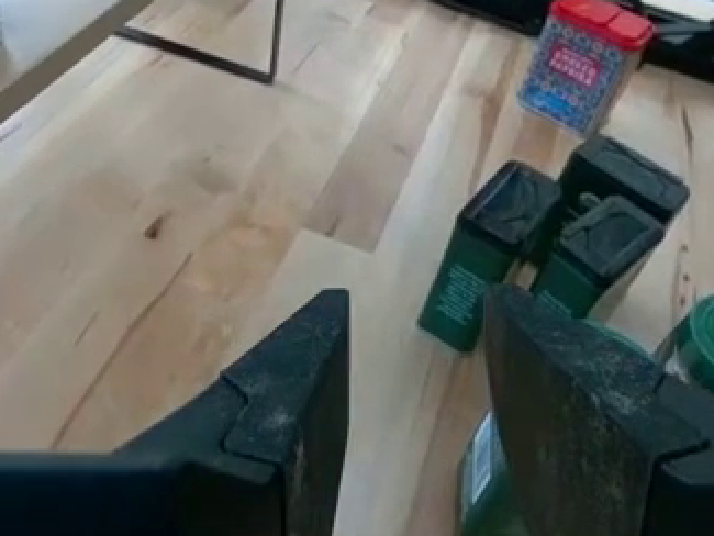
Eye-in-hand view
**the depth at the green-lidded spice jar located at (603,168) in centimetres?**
35.5

